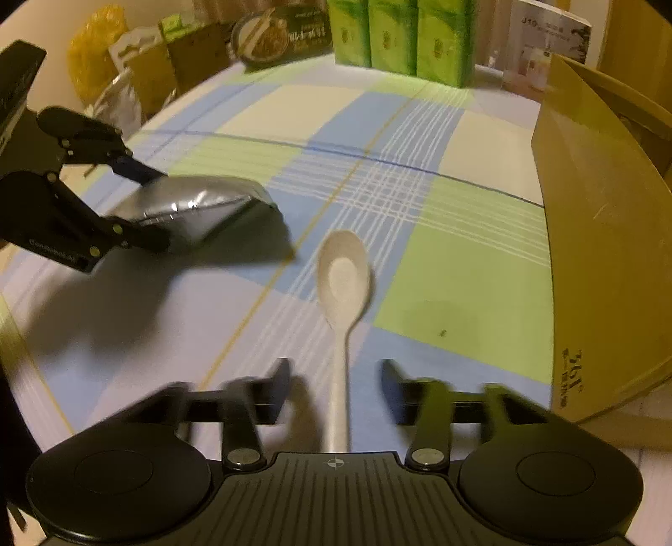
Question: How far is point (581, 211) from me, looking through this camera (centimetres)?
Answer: Point (581, 211) has a depth from the camera of 15.6 cm.

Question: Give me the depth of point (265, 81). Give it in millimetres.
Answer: The estimated depth of point (265, 81) from the camera is 453 mm.

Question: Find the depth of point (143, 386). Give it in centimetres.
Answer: In this image, the depth of point (143, 386) is roughly 17.7 cm.

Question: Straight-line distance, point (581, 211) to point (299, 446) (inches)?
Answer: Point (581, 211) and point (299, 446) sit about 8.9 in from each other.

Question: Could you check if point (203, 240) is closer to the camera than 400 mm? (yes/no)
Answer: yes

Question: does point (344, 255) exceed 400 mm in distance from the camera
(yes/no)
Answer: no

